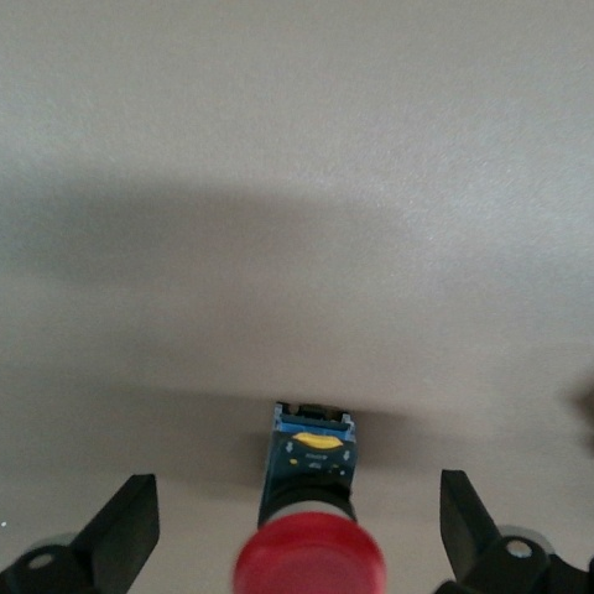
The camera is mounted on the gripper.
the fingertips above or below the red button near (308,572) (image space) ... above
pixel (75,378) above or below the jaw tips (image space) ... above
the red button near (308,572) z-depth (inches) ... 4.5
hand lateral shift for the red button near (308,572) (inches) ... 0.2 right
